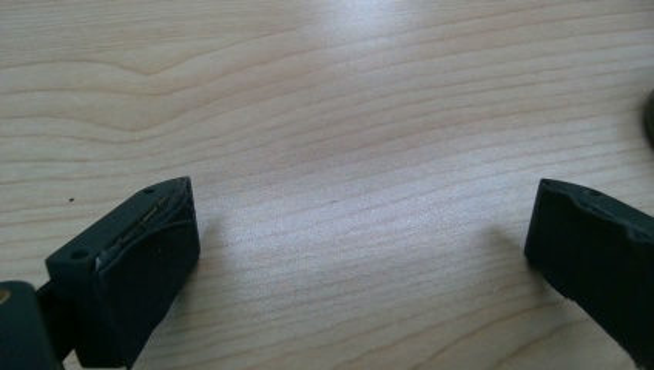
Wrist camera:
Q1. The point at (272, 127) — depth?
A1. 113 millimetres

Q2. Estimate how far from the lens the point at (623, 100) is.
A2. 117 millimetres

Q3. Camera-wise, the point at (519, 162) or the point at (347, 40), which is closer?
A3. The point at (519, 162)

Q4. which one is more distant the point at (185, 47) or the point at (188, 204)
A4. The point at (185, 47)

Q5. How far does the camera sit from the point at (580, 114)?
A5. 115 millimetres

